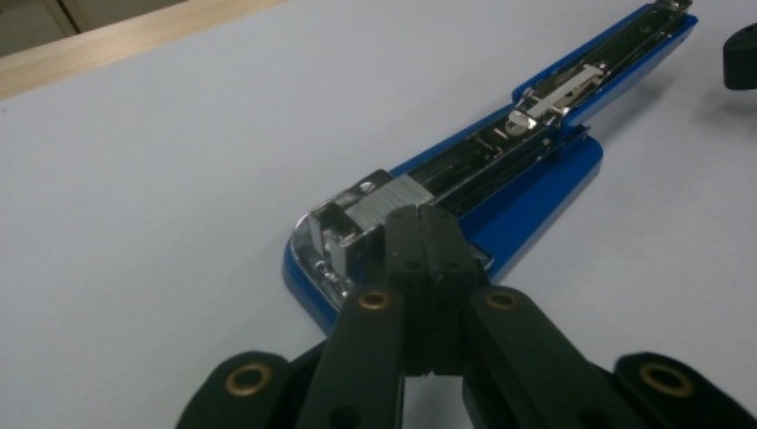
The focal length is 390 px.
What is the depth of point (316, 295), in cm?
11.8
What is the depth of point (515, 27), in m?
0.247
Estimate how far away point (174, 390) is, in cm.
10.9
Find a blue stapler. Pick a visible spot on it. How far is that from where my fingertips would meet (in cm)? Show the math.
Where the fingertips would meet: at (411, 240), depth ≈ 11.4 cm
Blue stapler: at (507, 170), depth ≈ 13.2 cm
Forward = object depth − fingertip depth = 13.2 − 11.4 = 1.8 cm
Right of the fingertips ≈ 3.4 cm
Down from the fingertips ≈ -2.3 cm
Total distance = √(forward² + right² + down²) = √(1.8² + 3.4² + (-2.3)²) = 4.5 cm
